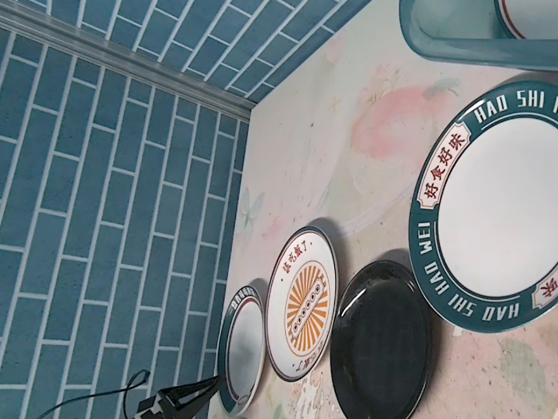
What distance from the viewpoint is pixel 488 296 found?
29.0 centimetres

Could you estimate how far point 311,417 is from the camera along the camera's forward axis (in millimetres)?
495

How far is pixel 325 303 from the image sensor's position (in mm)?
516

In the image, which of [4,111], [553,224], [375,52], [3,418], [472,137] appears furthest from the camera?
[4,111]

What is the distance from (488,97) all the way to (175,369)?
28.46 inches

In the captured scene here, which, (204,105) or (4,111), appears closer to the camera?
(4,111)

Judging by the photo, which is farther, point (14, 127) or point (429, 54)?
point (14, 127)

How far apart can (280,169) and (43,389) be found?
0.485 metres

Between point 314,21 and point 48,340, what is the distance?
0.626m

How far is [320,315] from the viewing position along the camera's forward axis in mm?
518

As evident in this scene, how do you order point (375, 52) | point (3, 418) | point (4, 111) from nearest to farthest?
point (375, 52) < point (3, 418) < point (4, 111)

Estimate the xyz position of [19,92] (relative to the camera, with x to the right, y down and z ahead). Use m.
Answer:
(-0.392, -0.169, 0.822)

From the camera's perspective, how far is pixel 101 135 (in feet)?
2.826

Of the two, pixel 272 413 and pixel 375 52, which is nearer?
pixel 375 52

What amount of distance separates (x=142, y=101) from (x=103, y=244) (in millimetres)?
258

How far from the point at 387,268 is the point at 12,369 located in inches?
24.70

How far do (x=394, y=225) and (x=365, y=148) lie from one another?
118 millimetres

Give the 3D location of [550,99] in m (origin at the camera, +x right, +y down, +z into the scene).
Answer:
(0.193, -0.075, 0.273)

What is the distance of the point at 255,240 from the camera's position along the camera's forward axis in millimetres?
758

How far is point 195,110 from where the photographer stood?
0.939 meters

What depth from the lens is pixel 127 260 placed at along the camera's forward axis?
84.2cm

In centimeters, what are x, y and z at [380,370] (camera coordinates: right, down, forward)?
(9.7, 14.3, 38.5)

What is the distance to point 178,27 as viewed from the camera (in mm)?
784
